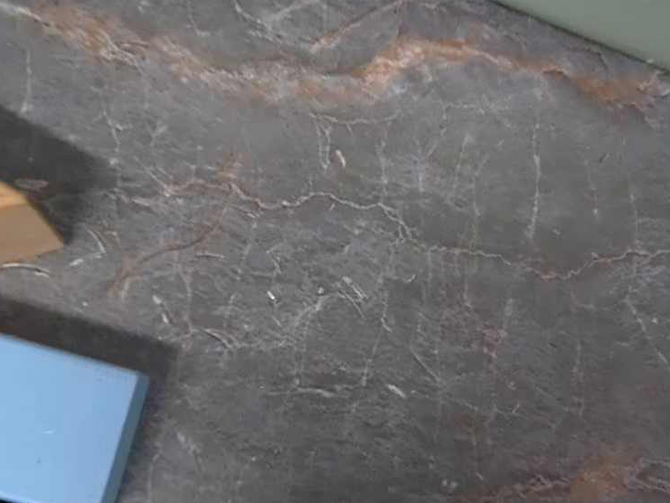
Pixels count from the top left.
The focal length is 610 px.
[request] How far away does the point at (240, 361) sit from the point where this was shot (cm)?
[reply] 14.0 cm
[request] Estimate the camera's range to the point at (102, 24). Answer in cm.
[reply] 15.8 cm
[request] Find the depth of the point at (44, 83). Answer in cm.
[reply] 15.1 cm
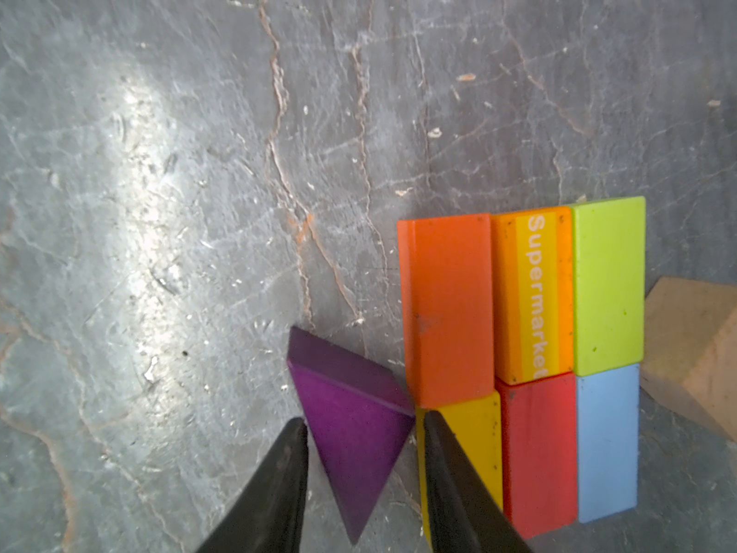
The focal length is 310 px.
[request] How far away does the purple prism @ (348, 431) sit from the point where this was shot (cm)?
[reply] 8.7 cm
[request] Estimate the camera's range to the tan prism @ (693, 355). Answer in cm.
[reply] 11.3 cm
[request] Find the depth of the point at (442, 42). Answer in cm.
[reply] 10.4 cm
